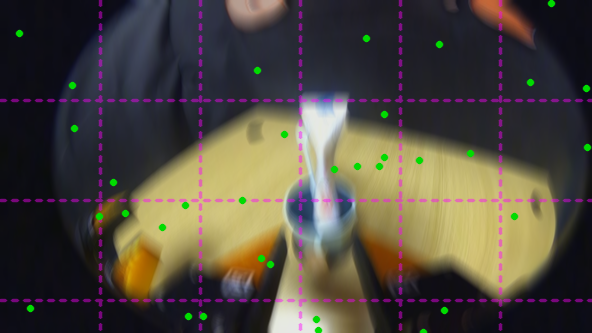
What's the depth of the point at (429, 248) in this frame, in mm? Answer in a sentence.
I'd estimate 201 millimeters.
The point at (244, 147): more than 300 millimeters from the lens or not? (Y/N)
Y.
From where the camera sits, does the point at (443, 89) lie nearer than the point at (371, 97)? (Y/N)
Y.
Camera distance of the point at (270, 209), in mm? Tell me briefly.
About 341 millimeters from the camera.
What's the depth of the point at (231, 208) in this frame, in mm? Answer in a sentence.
The camera is 363 millimeters from the point at (231, 208).
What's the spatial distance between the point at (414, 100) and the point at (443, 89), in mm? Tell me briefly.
roughly 74 millimeters
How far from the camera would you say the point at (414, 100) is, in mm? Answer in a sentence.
It's roughly 295 millimeters from the lens.
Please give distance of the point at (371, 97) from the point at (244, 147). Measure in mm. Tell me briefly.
Approximately 377 millimeters.
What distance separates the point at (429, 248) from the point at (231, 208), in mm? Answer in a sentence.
I'd say 388 millimeters.
